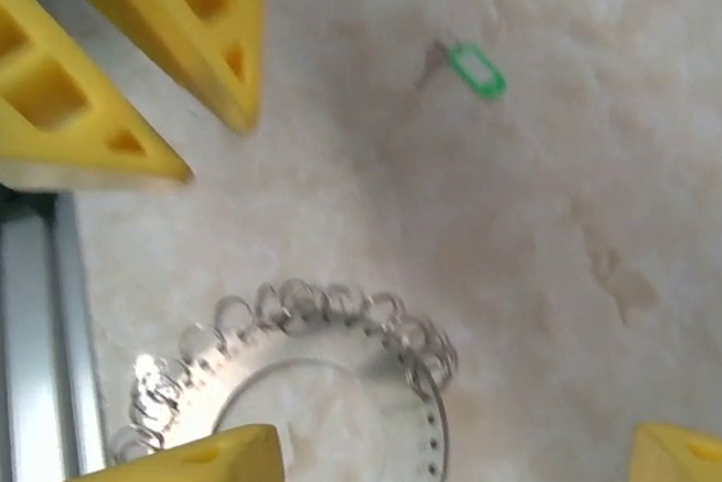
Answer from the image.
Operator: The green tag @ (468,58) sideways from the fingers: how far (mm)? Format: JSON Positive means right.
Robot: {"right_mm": 12}
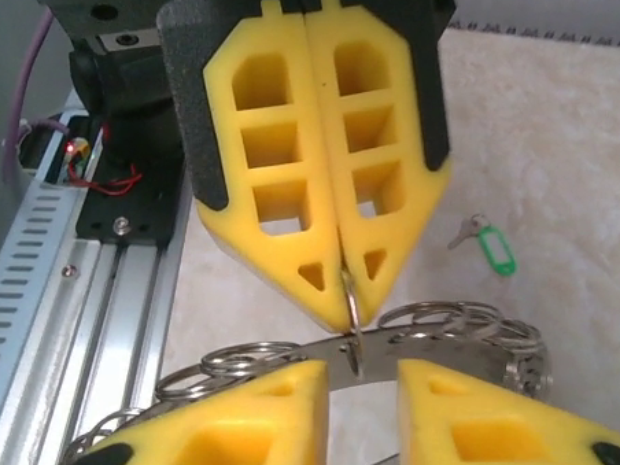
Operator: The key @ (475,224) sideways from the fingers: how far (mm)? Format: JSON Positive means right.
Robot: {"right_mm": 103}
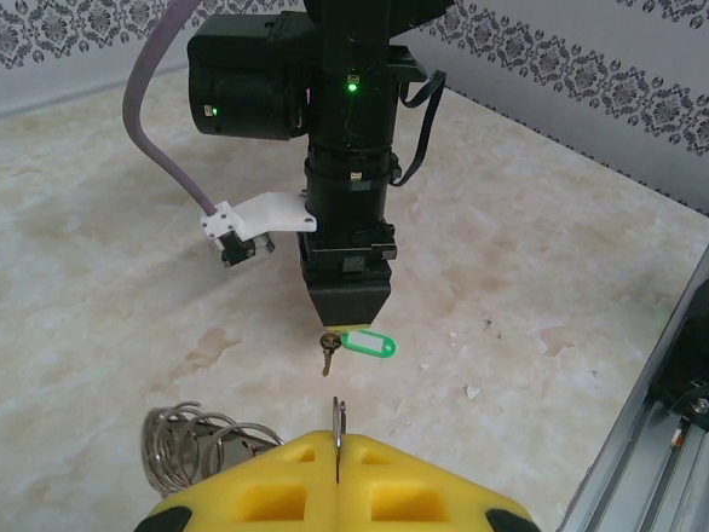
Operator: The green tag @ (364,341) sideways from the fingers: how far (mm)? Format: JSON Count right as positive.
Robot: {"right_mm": 22}
